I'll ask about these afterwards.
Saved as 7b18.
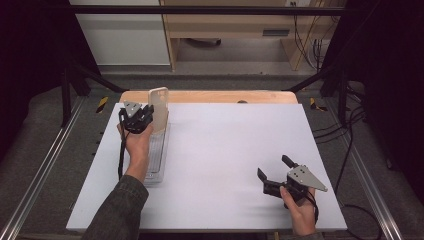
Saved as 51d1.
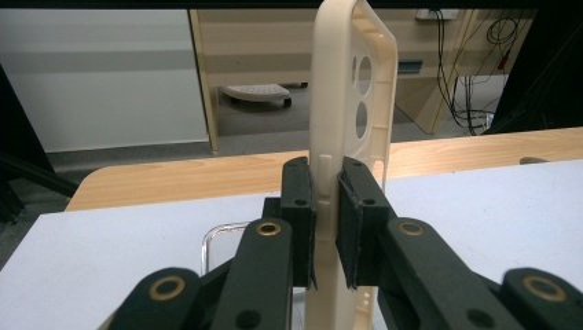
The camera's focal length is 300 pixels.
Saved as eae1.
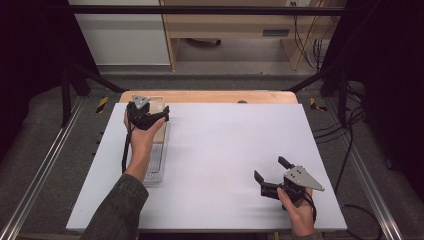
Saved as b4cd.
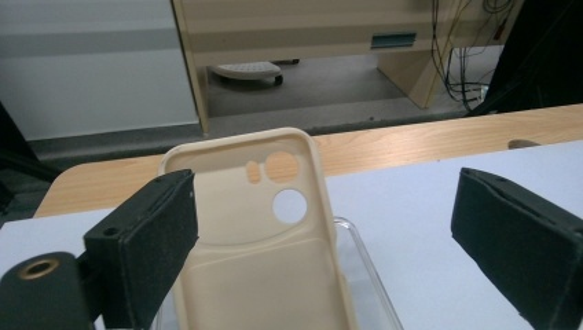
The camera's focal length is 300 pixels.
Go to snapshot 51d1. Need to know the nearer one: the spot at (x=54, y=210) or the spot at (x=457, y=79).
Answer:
The spot at (x=54, y=210)
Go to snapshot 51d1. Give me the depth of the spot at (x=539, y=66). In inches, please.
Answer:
45.4 inches
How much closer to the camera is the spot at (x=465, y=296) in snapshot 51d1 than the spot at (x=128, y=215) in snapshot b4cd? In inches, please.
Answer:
0.8 inches
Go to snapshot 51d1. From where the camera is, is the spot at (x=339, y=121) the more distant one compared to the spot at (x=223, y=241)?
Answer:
No
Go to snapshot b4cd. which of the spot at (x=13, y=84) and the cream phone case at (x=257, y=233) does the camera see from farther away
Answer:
The spot at (x=13, y=84)
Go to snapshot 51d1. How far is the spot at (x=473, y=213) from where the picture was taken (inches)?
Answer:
10.9 inches
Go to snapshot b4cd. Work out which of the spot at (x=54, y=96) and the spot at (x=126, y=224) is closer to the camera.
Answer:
The spot at (x=126, y=224)
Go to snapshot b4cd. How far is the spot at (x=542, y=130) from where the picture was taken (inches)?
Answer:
15.7 inches
